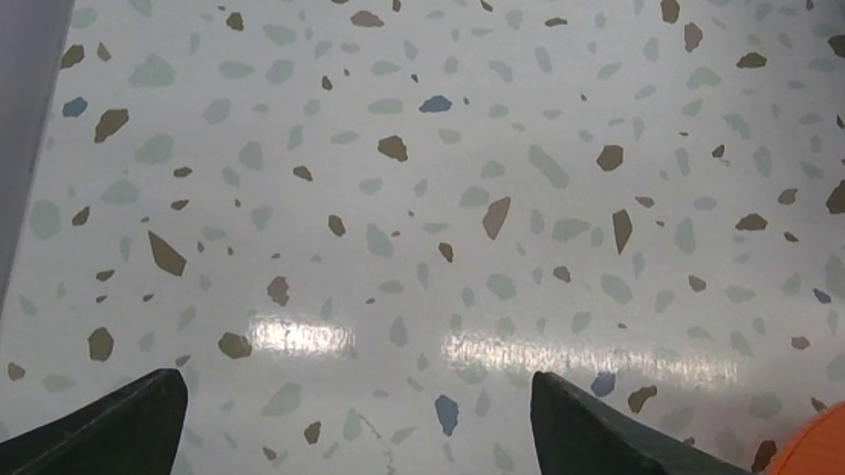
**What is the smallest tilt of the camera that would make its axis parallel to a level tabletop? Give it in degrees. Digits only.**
74

